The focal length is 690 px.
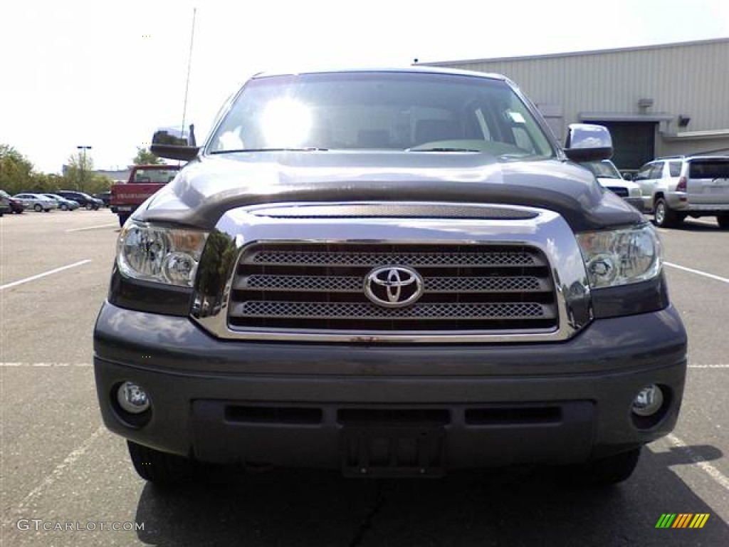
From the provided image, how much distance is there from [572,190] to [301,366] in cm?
118

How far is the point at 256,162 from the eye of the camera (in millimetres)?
2861

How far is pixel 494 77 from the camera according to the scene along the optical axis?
4.27 m

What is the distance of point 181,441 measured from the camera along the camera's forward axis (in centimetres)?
229

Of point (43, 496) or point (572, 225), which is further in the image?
point (43, 496)

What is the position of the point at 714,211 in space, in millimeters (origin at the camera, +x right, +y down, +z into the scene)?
(8446, -1504, 16562)

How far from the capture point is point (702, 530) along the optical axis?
2.73 m

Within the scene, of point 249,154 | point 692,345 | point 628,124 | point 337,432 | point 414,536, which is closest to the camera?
point 337,432

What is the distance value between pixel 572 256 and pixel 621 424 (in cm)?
58

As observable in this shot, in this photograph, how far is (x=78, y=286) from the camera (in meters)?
8.56

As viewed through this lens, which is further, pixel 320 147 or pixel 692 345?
pixel 692 345

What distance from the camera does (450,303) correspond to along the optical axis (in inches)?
89.7

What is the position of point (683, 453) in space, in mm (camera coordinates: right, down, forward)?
(1628, 916, 3498)

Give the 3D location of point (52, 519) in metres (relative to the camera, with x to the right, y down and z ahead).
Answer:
(-1.27, 1.00, 2.80)

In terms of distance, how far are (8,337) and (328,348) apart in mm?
4913

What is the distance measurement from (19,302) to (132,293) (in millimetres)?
6010

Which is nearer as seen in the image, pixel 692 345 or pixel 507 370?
pixel 507 370

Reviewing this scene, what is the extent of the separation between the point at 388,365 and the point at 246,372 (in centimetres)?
45

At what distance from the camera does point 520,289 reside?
229 cm

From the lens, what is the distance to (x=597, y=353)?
7.30 ft

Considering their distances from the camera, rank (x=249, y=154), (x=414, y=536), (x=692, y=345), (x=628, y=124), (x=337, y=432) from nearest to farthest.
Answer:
(x=337, y=432), (x=414, y=536), (x=249, y=154), (x=692, y=345), (x=628, y=124)

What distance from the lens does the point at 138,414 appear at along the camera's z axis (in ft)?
7.88

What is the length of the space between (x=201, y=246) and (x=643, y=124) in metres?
33.2
